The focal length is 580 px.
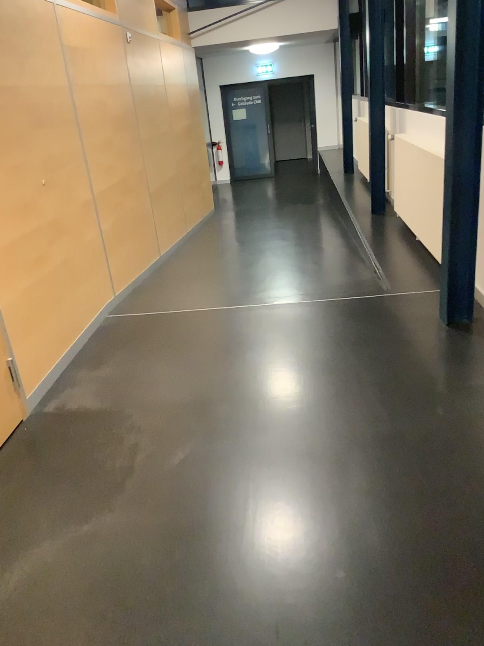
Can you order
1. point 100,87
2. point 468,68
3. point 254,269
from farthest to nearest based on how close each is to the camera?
1. point 254,269
2. point 100,87
3. point 468,68

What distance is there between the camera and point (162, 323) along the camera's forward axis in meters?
3.93

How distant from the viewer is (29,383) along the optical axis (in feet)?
9.75

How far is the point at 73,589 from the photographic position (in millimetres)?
1822

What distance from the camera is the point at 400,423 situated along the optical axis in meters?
2.49

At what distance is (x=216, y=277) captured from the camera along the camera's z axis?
15.8ft

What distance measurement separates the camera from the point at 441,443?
2331 mm

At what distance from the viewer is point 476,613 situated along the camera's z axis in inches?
62.5

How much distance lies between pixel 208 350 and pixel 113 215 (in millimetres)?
1708

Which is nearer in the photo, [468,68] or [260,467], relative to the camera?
[260,467]

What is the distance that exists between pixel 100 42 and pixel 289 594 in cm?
435

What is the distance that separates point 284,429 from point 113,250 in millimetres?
2461

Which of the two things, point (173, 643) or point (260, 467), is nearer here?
point (173, 643)

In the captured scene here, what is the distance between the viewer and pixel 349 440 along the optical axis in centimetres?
243

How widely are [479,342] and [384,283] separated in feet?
4.01

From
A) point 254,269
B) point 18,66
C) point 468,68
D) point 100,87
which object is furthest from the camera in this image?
point 254,269

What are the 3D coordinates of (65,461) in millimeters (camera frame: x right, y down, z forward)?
(-768, 602, 2501)

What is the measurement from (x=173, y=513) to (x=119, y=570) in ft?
0.98

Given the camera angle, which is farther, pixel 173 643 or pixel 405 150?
pixel 405 150

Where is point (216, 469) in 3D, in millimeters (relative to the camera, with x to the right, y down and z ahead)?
(-103, 597, 2339)

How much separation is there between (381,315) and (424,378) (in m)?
0.87

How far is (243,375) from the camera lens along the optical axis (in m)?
3.08

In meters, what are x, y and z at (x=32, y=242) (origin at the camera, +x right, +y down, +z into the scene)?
(-1.12, -0.43, 3.09)
